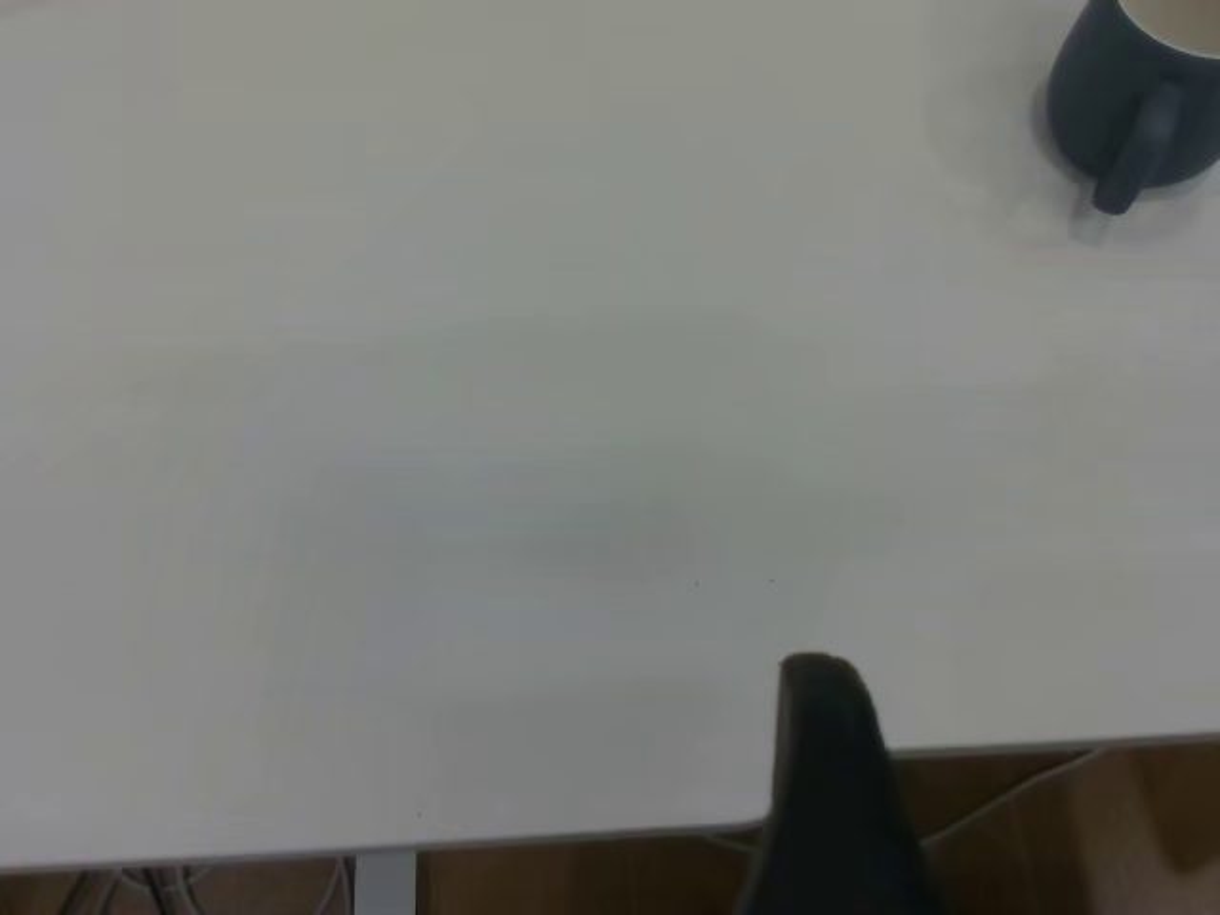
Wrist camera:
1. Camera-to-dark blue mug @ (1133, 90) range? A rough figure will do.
50 centimeters
